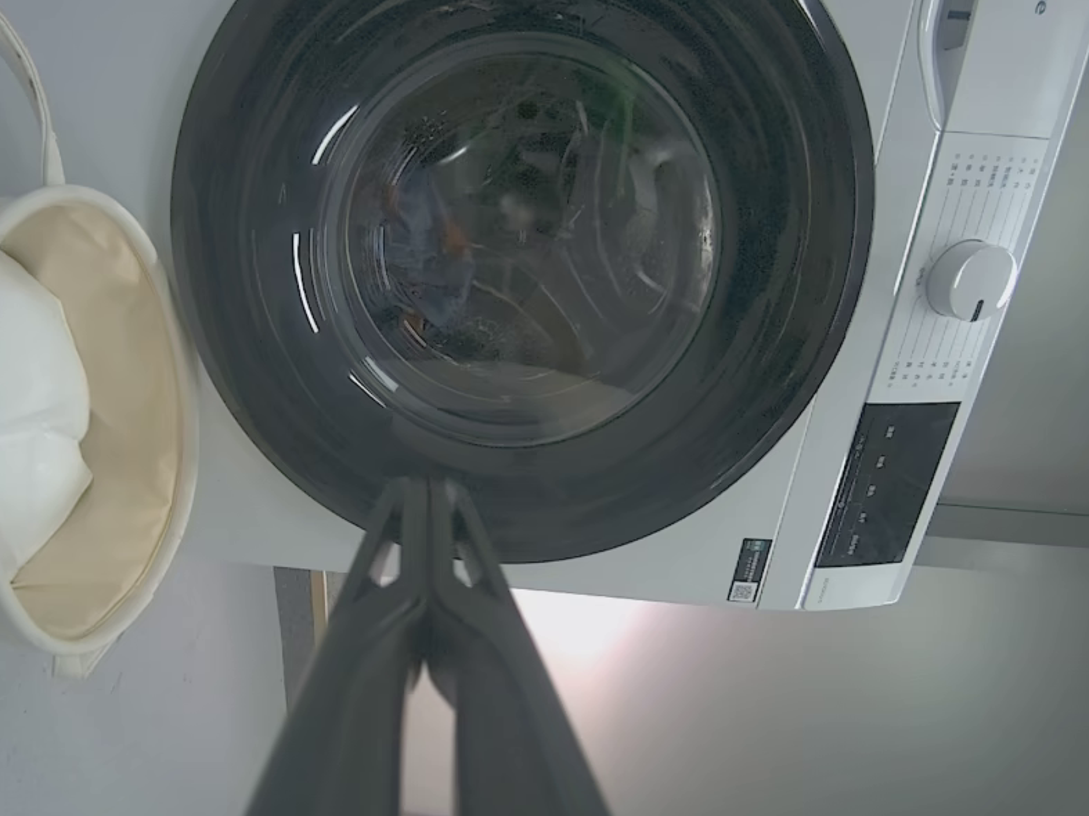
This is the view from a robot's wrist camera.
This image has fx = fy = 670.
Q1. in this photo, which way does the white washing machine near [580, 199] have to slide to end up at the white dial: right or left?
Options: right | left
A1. right

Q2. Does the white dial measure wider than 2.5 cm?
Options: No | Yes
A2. Yes

